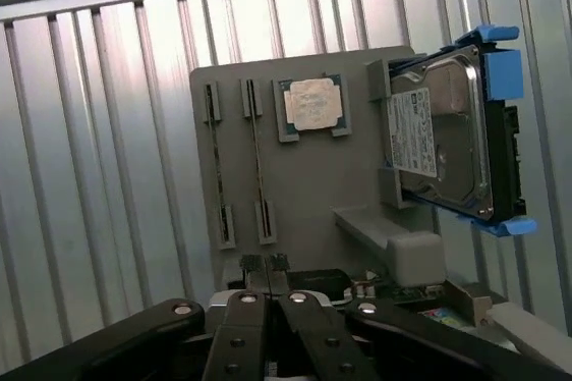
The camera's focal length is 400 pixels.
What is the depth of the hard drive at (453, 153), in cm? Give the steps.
True span ≈ 10.1 cm
Opposite edges: (445, 53), (458, 212)
Span in pixels = √((458 - 445)² + (212 - 53)²) = 160 px
Distance = focal length × true span / span in pixels = 400 × 10.1 / 160 = 25.2 cm
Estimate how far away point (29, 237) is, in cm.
36.5
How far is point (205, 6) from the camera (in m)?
0.370
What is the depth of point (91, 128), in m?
0.365
